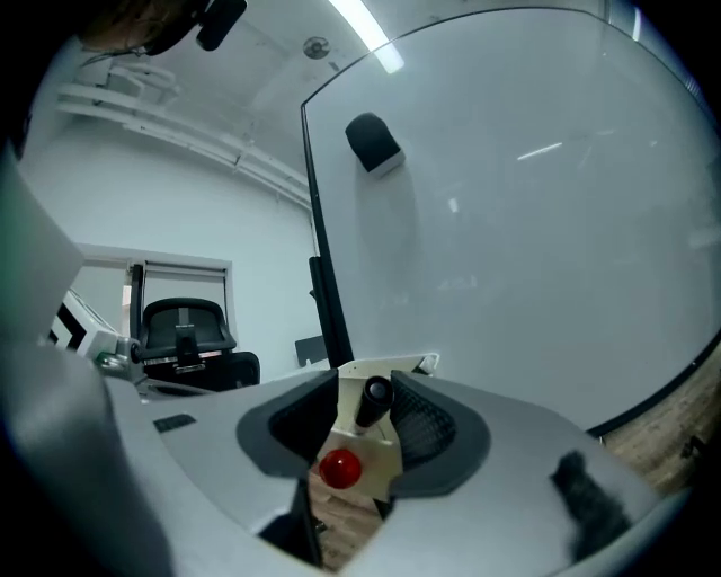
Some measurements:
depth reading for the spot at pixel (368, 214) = 8.4 inches
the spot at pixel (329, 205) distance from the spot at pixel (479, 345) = 10.9 inches
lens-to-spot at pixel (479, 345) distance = 5.6 inches
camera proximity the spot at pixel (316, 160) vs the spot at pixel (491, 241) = The spot at pixel (491, 241)
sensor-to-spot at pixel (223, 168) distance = 52.8 inches
